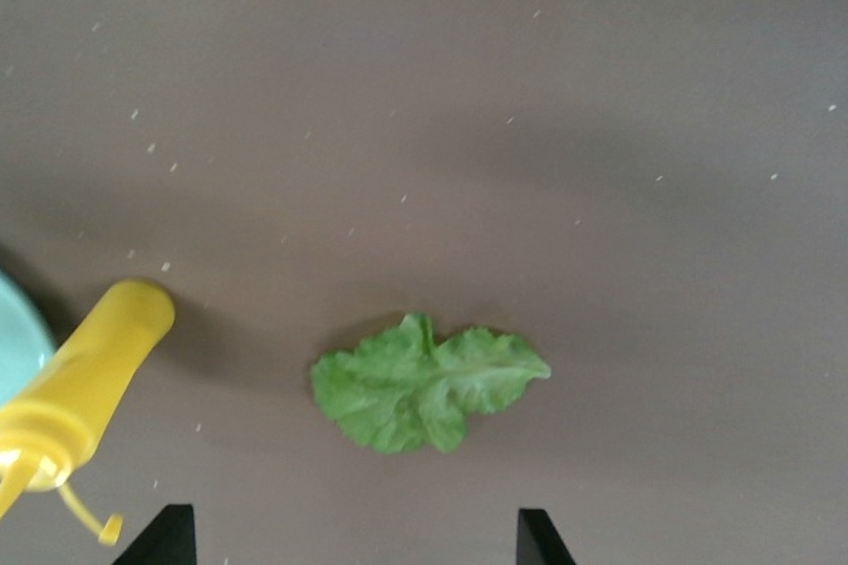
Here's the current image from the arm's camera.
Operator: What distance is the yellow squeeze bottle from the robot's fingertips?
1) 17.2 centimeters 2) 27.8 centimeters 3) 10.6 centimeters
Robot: 1
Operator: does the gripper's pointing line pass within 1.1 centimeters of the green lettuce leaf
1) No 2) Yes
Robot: 1
